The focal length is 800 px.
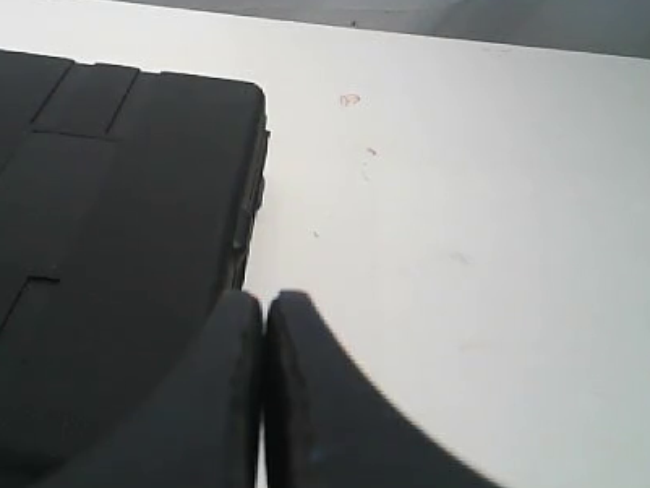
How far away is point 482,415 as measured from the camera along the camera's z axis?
356 mm

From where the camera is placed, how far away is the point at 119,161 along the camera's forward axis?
0.360 metres

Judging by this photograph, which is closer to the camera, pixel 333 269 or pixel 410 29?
pixel 333 269

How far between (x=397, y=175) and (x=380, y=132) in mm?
52

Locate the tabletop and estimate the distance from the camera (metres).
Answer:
(513, 214), 0.479 metres

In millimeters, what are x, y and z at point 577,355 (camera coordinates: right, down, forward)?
(117, 51, 394)

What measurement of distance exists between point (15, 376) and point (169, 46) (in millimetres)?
389

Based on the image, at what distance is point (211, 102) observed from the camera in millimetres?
413

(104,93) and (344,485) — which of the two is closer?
(344,485)

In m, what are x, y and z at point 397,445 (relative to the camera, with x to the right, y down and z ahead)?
(0.007, 0.018, 0.076)

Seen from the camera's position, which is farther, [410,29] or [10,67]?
[410,29]

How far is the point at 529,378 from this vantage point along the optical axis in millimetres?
378

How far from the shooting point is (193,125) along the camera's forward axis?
393mm

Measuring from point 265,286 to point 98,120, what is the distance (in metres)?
0.117

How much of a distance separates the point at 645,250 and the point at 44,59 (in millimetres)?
353

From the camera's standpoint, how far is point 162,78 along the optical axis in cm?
42.5

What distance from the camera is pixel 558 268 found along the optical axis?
1.459 feet

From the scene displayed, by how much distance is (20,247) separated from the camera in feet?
1.002
